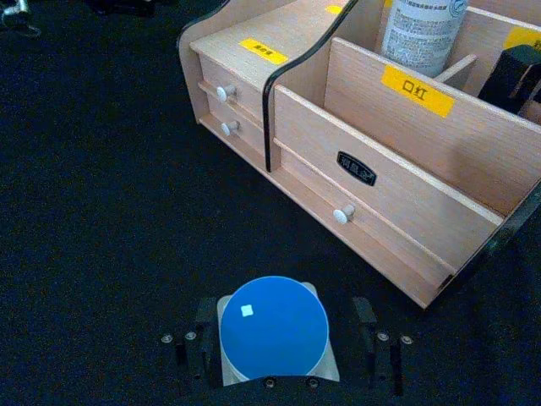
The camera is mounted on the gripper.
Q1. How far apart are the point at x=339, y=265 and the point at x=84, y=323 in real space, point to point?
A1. About 18.0cm.

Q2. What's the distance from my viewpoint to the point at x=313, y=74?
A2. About 24.9cm.

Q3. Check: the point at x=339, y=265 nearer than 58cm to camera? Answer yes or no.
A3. Yes.

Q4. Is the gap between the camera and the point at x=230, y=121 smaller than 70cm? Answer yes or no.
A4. Yes.

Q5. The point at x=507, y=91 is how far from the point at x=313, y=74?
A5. About 12.4cm.

